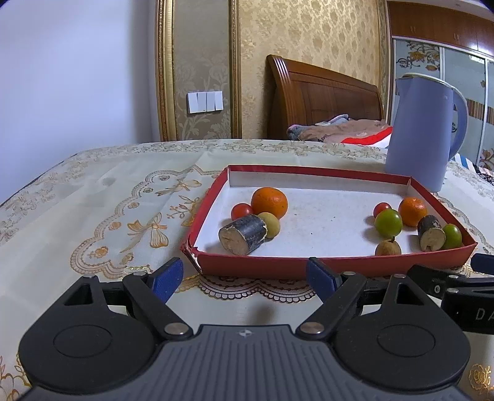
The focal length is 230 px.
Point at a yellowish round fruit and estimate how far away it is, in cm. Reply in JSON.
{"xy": [270, 224], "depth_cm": 23.5}
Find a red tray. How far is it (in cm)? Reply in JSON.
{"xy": [253, 267], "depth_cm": 18.2}
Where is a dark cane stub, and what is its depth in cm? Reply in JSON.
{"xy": [242, 234], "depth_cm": 20.4}
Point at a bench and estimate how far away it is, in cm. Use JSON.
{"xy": [93, 216], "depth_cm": 28.5}
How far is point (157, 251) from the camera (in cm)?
22.5
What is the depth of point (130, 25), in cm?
63.9
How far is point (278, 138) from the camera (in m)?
1.242
